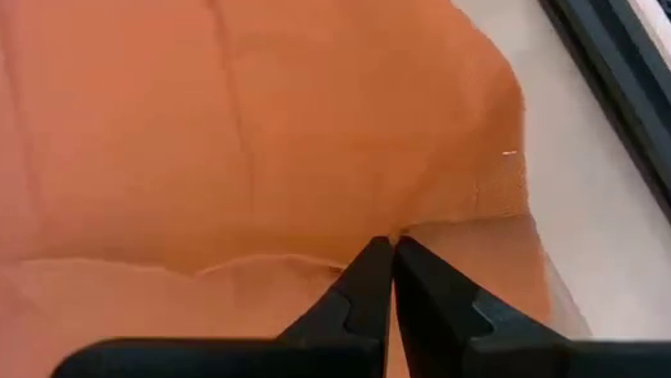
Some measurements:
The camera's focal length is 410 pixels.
Pick the farther one: the spot at pixel (609, 327) or the spot at pixel (371, 279).
the spot at pixel (609, 327)
need distance the spot at pixel (598, 310) to the spot at pixel (556, 115)
Round it. Spell it out.
nine centimetres
What's the camera depth reading for the spot at pixel (463, 339)? Round it. Spell it out.
six centimetres
Determine whether the spot at pixel (655, 109) is located at a distance greater than 30 centimetres from the camera. (yes/no)
no
please estimate depth for the spot at pixel (556, 115)
Round it. Spell it out.
eighteen centimetres
What's the distance from my viewpoint to the spot at pixel (615, 10)? Round it. Spell it out.
sixteen centimetres
